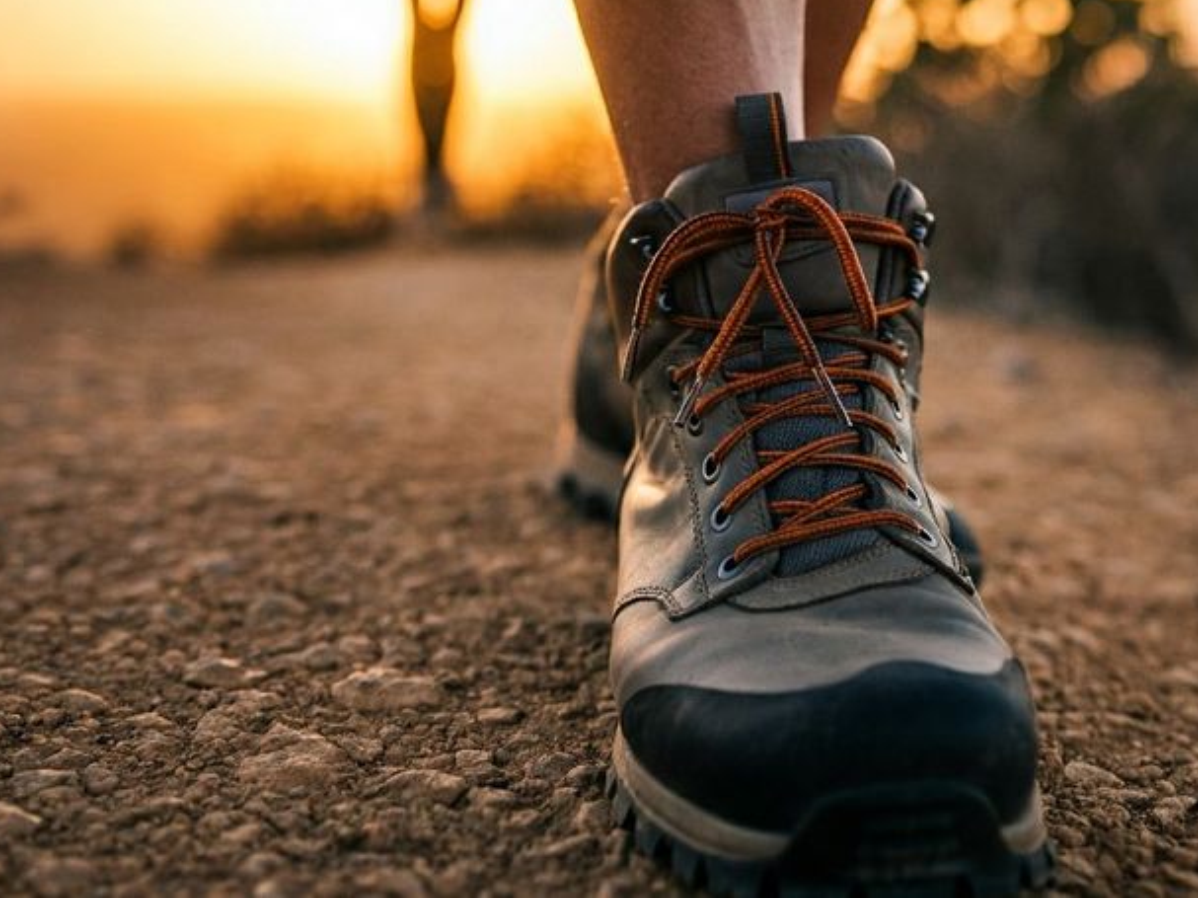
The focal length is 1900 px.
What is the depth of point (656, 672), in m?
0.52
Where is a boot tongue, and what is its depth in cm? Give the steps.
Pixel: (762, 178)
Edge pixels: (679, 302), (867, 137)
Size in pixels = √((867 − 679)² + (302 − 137)²) = 250 px
Actual size ≈ 7.4 cm
Depth = focal length × actual size / size in pixels = 1900 × 7.4 / 250 = 56.2 cm
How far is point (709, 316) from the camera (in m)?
0.57
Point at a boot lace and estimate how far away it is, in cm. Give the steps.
Pixel: (810, 366)
Edge pixels: (754, 208), (829, 535)
Size in pixels = √((829 − 754)² + (535 − 208)²) = 335 px
Actual size ≈ 9.8 cm
Depth = focal length × actual size / size in pixels = 1900 × 9.8 / 335 = 55.6 cm
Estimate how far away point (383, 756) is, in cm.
55.3
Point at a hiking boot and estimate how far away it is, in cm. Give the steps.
Pixel: (610, 409)
Edge pixels: (571, 374), (977, 587)
Size in pixels = √((977 − 571)² + (587 − 374)²) = 458 px
Actual size ≈ 18.1 cm
Depth = focal length × actual size / size in pixels = 1900 × 18.1 / 458 = 75.1 cm
